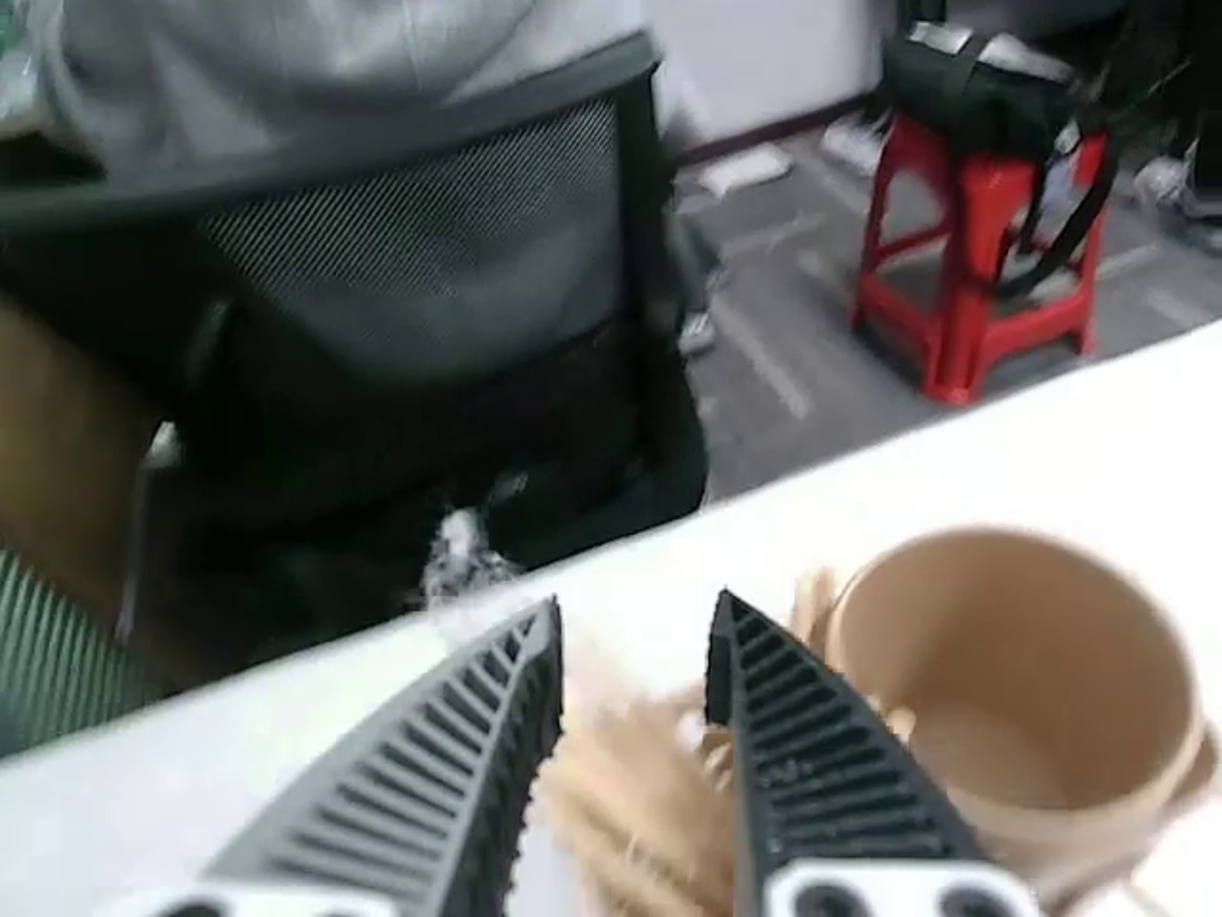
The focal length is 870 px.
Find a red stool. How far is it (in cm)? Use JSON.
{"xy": [957, 339], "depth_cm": 137.3}
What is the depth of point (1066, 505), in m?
0.40
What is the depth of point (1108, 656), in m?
0.20
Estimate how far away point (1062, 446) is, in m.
0.42
